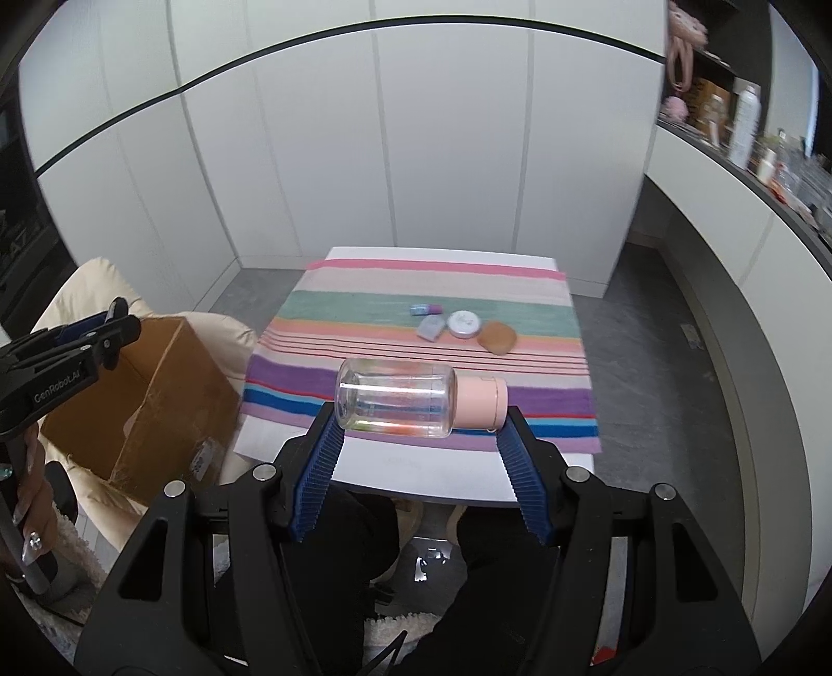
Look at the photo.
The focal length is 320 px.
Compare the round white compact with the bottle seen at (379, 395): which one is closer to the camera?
The bottle is the nearer one.
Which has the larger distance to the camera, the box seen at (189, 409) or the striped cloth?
The striped cloth is more distant.
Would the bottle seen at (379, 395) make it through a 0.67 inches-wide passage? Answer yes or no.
No
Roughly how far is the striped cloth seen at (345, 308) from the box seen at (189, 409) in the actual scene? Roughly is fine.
It comes to 14 inches.
